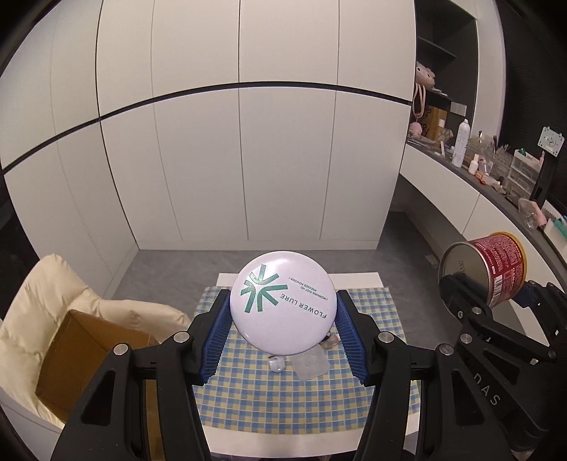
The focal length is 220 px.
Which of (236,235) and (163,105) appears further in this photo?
(236,235)

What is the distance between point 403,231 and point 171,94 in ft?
6.42

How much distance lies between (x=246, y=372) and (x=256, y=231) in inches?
39.68

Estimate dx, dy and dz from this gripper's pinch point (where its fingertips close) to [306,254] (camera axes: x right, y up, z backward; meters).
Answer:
(0.165, -0.060, -1.323)

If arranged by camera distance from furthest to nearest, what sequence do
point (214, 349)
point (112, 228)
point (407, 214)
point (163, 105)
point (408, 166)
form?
point (407, 214) > point (112, 228) > point (408, 166) > point (163, 105) > point (214, 349)

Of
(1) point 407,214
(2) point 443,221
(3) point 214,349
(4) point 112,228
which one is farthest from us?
(1) point 407,214

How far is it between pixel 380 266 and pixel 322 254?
41.1 cm

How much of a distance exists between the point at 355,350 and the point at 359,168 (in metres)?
1.21

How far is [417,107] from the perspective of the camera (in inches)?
40.06

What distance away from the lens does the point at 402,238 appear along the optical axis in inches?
63.85

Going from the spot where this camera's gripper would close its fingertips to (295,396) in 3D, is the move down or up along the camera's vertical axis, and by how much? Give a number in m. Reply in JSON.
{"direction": "down", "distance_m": 0.320}

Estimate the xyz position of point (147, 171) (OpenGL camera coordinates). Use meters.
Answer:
(-0.806, 0.413, -1.077)

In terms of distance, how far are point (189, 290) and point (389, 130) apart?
146.2 cm

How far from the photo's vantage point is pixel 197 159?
1.07 m

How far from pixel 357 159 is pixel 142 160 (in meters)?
1.24

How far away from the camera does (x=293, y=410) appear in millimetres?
375

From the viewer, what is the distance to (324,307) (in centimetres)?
10.5

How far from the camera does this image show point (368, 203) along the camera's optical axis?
1262mm

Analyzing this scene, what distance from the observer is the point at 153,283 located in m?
1.21

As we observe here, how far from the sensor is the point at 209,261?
1.39m

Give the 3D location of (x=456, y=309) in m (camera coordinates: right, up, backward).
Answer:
(0.111, -0.044, -0.100)

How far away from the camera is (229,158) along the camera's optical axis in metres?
1.07

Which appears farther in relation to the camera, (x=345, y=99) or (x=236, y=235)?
(x=236, y=235)

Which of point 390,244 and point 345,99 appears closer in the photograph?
point 345,99

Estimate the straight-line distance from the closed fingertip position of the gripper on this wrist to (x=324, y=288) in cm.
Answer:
3.2

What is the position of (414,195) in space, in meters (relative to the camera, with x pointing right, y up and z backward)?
(1.260, 0.428, -1.772)

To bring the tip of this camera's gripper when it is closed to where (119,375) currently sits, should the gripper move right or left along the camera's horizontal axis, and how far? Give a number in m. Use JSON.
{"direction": "left", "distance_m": 0.053}
